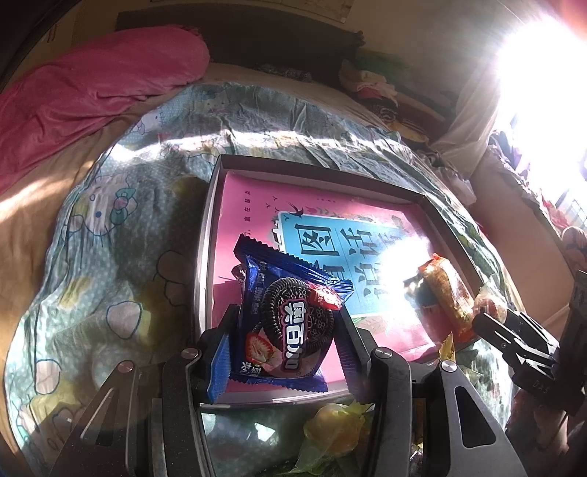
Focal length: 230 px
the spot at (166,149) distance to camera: 0.25 m
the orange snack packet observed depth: 0.19 m
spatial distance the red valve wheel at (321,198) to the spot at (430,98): no red valve wheel in this image
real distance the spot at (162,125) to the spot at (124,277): 0.31 m
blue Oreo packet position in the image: (289,319)
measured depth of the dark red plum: not visible
